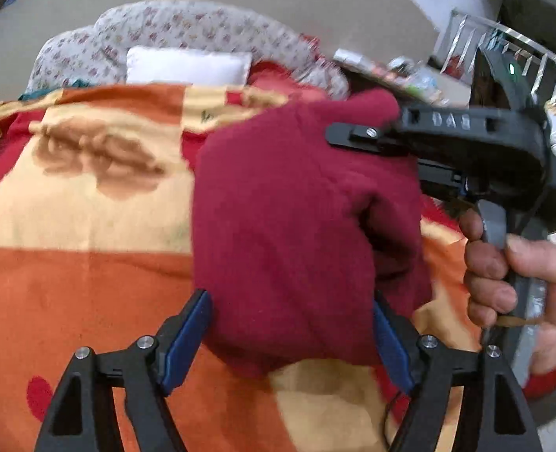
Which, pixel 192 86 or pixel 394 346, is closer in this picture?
pixel 394 346

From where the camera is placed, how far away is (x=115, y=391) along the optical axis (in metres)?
0.095

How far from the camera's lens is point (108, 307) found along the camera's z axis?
0.128m

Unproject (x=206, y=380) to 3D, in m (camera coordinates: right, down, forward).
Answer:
(-0.046, 0.096, 0.124)

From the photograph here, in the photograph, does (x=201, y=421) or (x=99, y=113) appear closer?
(x=201, y=421)

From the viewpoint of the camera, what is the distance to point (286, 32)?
29.41 inches

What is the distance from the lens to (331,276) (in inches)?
3.85

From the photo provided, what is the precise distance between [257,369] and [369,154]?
14.4 cm

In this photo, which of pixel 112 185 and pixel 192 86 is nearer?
pixel 112 185

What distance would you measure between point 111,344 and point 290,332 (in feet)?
0.377

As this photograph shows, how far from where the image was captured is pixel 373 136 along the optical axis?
0.368ft

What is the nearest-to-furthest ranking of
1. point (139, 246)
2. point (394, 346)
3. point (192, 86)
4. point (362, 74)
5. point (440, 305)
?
1. point (394, 346)
2. point (139, 246)
3. point (440, 305)
4. point (192, 86)
5. point (362, 74)

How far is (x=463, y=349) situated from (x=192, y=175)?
0.382 meters

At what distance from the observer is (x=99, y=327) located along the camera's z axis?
11.6 centimetres

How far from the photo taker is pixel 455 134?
80 mm

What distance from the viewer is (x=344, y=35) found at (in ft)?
3.603

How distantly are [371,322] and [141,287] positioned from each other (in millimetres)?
149

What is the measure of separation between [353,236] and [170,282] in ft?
0.437

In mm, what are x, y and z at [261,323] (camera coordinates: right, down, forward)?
(-8, 44, 103)

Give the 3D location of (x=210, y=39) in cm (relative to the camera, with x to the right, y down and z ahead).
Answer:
(-23.7, -63.2, 61.7)

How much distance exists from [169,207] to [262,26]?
2.911 ft

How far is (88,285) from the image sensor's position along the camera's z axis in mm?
131

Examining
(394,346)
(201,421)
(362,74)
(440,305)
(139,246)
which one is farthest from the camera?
(362,74)
